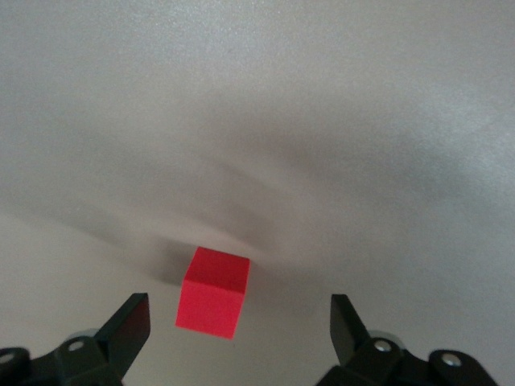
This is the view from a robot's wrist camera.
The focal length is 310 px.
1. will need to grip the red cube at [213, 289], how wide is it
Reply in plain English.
The physical width of the red cube at [213, 289] comes out to 3.2 cm.
